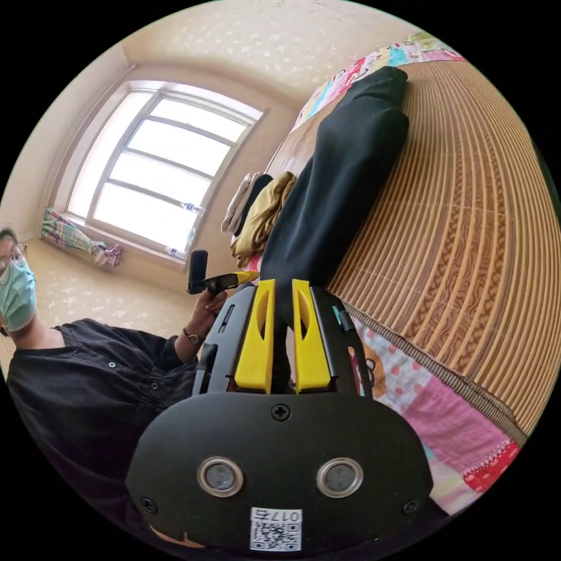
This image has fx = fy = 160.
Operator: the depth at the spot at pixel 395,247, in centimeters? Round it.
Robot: 15 centimeters
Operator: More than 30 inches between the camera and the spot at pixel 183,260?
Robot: yes
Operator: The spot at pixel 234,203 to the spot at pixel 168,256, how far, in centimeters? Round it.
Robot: 119 centimeters
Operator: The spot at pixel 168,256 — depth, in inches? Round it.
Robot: 56 inches
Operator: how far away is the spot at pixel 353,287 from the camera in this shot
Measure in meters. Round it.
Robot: 0.19 meters
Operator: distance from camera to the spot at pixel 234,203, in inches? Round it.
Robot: 27 inches
